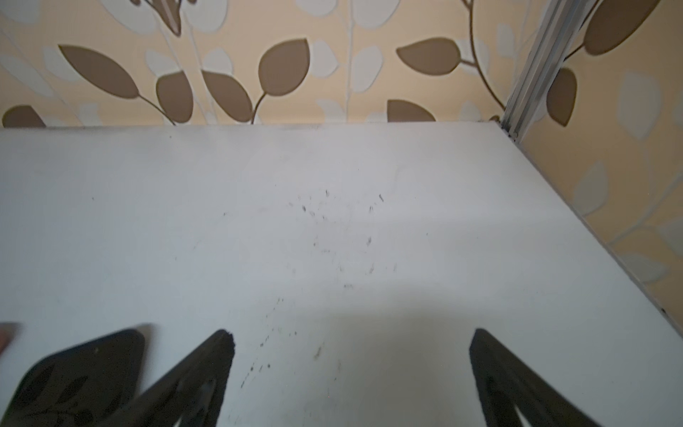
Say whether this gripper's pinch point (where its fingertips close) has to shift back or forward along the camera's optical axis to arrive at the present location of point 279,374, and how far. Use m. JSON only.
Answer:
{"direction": "forward", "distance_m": 0.083}

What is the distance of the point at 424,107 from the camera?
1.526ft

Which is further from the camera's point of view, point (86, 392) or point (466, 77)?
point (466, 77)

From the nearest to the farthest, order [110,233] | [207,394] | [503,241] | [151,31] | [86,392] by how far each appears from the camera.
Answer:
1. [207,394]
2. [86,392]
3. [503,241]
4. [110,233]
5. [151,31]

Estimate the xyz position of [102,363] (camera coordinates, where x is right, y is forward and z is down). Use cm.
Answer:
(-18.8, 18.2, 11.1)

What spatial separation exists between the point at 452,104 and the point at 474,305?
0.376 m

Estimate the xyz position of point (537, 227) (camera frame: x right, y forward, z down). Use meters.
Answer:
(0.209, 0.268, 0.021)

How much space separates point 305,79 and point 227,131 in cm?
16.9

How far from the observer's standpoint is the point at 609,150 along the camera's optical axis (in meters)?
0.308

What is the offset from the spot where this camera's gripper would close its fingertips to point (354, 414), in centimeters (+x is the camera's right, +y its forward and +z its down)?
(0.4, 6.7, 8.0)

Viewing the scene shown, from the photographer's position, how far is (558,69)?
0.388 meters

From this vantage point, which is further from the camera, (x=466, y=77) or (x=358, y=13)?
(x=466, y=77)

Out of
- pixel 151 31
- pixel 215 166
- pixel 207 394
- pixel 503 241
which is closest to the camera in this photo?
pixel 207 394

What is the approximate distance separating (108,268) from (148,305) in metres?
0.075

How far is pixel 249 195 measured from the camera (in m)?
0.316

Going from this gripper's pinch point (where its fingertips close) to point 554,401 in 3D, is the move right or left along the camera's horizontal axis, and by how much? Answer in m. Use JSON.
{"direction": "right", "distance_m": 0.052}

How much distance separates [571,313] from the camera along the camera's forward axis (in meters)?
0.203

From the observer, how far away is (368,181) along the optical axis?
33.1 centimetres

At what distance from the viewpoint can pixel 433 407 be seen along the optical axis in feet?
0.533

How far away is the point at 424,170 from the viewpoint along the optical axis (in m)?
0.346

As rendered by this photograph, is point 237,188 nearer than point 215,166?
Yes

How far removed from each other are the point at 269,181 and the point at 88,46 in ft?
1.343

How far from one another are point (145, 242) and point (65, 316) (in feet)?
0.260

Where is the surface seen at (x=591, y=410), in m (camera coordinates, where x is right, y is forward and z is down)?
(0.161, 0.160, 0.127)

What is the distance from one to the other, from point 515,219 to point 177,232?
38.9 cm

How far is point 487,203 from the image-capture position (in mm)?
296

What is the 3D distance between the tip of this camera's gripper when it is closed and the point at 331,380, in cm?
10.5
